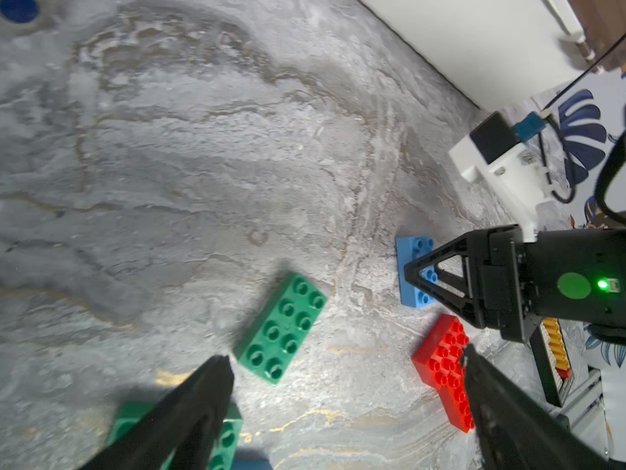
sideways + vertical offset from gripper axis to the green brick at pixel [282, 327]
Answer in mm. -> 44 mm left, 52 mm down
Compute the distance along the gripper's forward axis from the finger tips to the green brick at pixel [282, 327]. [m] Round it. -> About 0.07 m
